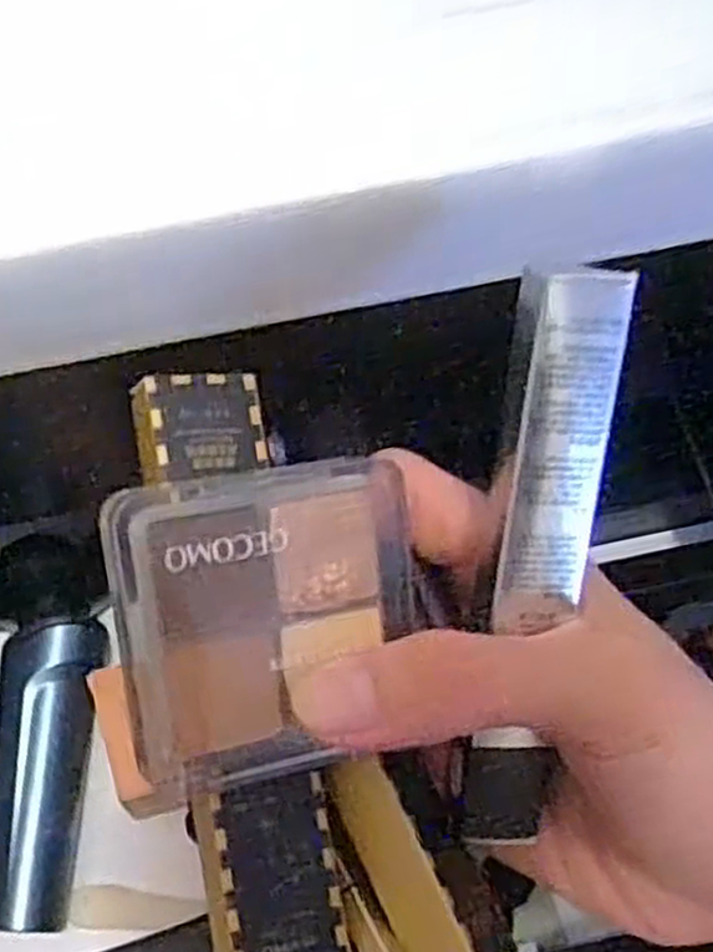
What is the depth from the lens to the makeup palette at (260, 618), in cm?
20.1
